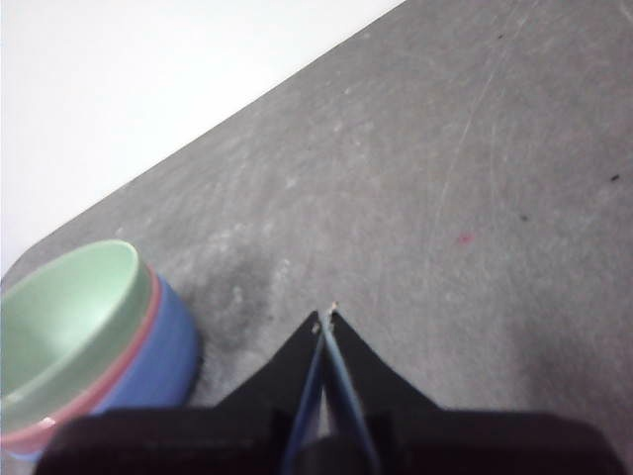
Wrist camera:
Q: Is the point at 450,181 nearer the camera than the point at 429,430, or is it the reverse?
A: The point at 429,430
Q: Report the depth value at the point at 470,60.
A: 44.0 cm
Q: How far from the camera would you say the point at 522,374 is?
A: 21.2 cm
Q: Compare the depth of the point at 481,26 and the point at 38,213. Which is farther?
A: The point at 38,213
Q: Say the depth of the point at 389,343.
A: 26.7 cm
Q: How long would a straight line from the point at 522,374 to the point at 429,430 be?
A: 18.2 cm
